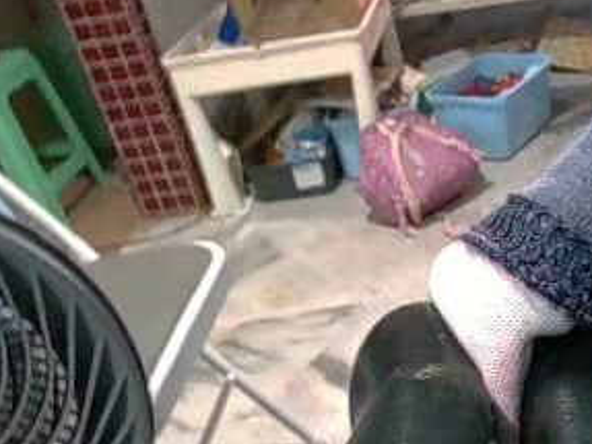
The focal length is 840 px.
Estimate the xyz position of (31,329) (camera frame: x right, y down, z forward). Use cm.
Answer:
(-12.0, 5.0, 40.2)

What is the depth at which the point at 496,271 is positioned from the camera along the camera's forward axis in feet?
0.246

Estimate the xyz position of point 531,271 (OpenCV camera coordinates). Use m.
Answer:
(0.021, 0.004, 0.073)

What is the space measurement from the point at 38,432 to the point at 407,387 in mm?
372

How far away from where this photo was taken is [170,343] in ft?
3.058

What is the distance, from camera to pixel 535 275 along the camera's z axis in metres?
0.073

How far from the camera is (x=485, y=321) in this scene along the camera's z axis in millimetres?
74

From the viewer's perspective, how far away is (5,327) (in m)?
0.396

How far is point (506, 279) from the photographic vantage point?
74 mm

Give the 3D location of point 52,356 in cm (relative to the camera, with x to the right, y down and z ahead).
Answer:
(-11.3, 6.4, 40.7)

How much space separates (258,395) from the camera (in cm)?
126.3

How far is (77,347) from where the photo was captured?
41.1 centimetres

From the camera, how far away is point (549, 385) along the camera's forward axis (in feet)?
0.225
